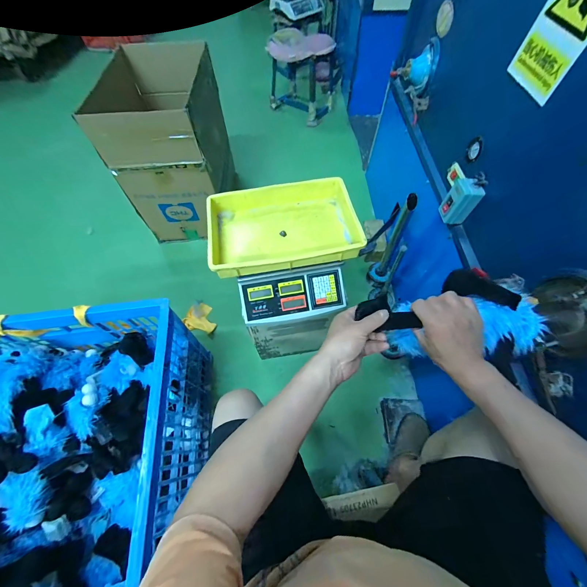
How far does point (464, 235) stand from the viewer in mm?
700

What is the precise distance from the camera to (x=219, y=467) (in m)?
0.308

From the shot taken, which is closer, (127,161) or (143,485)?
(143,485)

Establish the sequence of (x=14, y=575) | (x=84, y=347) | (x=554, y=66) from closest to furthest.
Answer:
(x=554, y=66), (x=14, y=575), (x=84, y=347)

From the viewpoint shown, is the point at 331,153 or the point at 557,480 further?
the point at 331,153

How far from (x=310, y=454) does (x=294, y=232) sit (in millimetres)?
702

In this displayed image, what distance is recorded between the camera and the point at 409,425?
33.29 inches

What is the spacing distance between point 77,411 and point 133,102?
3.791 feet

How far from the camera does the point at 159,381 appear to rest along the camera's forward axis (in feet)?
1.968

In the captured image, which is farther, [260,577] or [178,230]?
[178,230]

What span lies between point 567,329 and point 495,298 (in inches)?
5.29

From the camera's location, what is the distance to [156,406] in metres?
0.576

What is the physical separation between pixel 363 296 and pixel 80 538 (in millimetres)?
1153

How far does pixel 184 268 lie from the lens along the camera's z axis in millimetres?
1304

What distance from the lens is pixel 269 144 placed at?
1.958 metres

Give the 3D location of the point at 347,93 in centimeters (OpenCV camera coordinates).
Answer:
(38.2, -140.8, 188.4)

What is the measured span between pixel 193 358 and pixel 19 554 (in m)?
0.540

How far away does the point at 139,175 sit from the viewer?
101.8 cm

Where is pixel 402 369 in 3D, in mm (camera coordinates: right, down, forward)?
(412, 288, 1011)

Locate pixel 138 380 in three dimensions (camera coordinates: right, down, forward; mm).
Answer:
(-446, 251, 770)

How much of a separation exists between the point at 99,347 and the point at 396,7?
6.710 feet

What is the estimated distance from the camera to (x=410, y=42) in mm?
1015

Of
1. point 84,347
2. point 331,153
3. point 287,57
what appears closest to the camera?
point 84,347
